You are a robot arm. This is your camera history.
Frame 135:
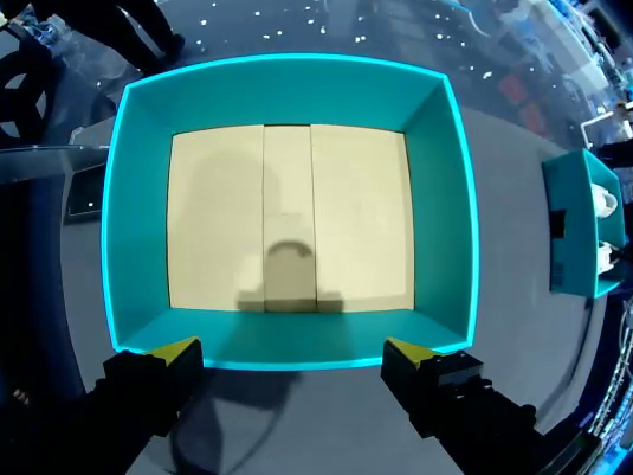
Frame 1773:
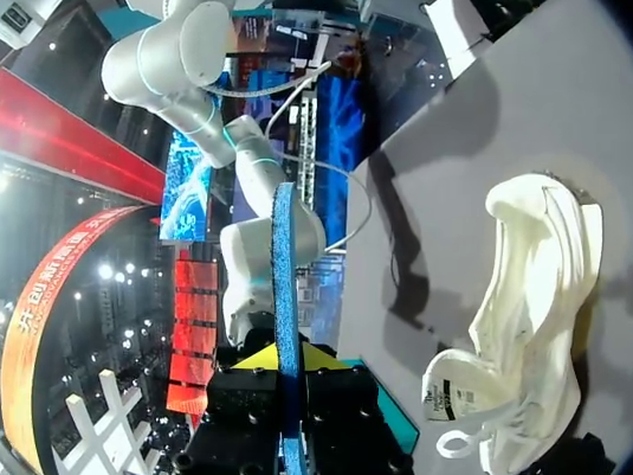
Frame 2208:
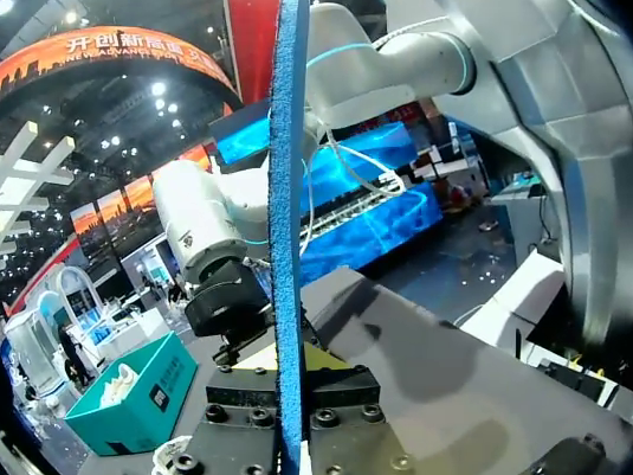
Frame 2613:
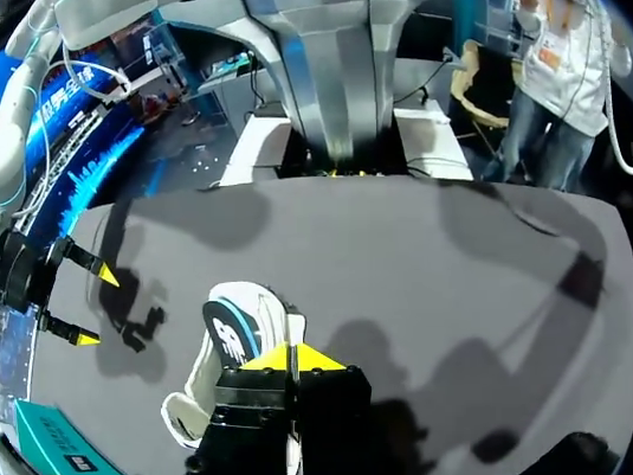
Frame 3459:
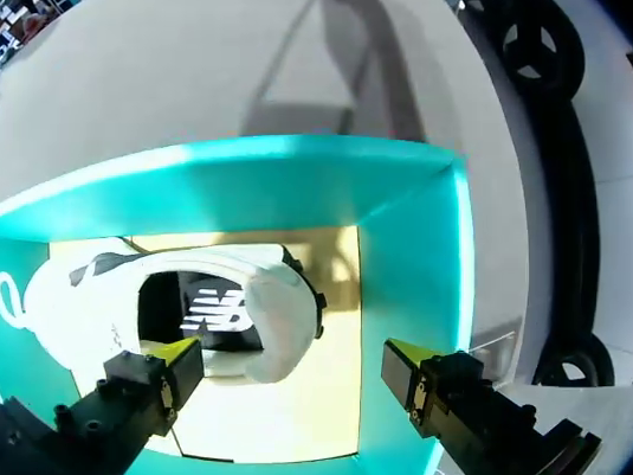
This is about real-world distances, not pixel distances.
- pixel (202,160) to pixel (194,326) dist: 0.126 meters
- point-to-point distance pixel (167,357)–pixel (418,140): 0.284 meters
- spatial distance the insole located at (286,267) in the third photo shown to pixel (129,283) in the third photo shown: 6.364 meters
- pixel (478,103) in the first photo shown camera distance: 0.376 meters
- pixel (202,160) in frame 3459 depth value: 0.078 meters
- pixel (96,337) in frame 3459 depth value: 0.090 meters
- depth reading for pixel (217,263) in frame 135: 0.317 meters
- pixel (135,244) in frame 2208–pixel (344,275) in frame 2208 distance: 5.698 meters
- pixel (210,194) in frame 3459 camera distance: 0.113 meters
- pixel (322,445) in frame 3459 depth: 0.208 meters
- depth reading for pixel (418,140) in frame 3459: 0.246 meters
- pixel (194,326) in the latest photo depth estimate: 0.154 meters
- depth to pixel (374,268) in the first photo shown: 0.335 meters
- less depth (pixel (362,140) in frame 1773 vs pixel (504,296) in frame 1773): pixel (504,296) in frame 1773
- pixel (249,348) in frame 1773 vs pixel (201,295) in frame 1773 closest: pixel (249,348) in frame 1773
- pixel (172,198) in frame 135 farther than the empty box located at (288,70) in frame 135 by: 0.094 meters
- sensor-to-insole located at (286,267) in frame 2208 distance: 0.065 meters
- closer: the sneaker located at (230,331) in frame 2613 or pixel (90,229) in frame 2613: the sneaker located at (230,331) in frame 2613
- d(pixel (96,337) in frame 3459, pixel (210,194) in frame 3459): 0.105 meters
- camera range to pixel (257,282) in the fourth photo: 0.347 meters
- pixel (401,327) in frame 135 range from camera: 0.262 meters
